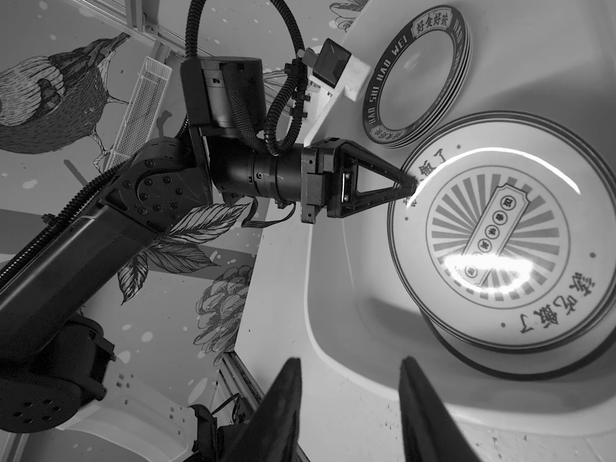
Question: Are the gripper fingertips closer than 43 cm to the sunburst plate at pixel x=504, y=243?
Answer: Yes.

